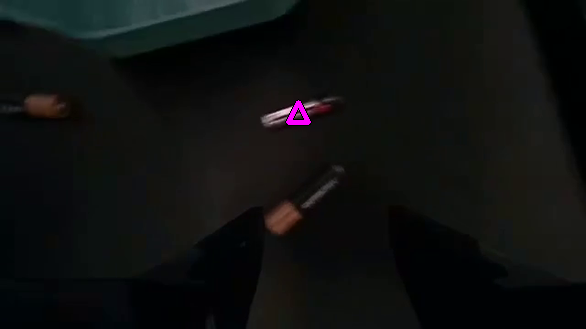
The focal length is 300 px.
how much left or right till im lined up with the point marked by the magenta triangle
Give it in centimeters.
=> left 1.0
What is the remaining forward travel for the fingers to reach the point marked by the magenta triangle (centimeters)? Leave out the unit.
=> 8.1
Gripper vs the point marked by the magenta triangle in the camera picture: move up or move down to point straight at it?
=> up
